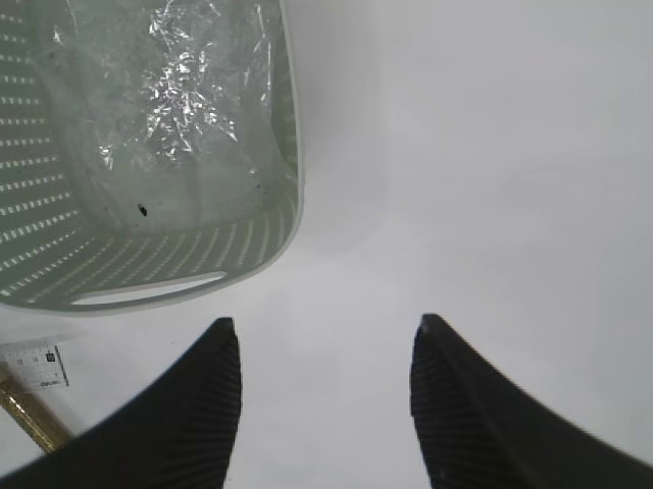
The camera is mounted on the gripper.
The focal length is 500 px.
**What planar nudge makes the fingers point straight at the ruler?
[A] left: 17.3 centimetres, down: 13.1 centimetres
[B] right: 17.3 centimetres, down: 13.1 centimetres
[C] left: 17.3 centimetres, up: 13.1 centimetres
[D] right: 17.3 centimetres, up: 13.1 centimetres**
A

**How much approach distance remains between the fingertips and the ruler?
[A] 5.3 centimetres
[B] 3.2 centimetres
[C] 8.9 centimetres
[D] 15.0 centimetres**
D

